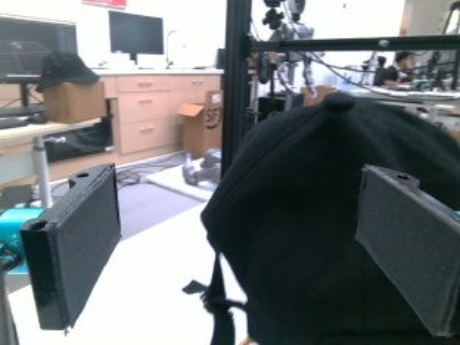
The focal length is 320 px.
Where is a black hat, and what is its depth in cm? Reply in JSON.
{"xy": [64, 68], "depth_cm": 146.3}
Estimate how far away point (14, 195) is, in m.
2.185
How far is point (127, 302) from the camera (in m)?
0.384
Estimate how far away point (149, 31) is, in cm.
332.7
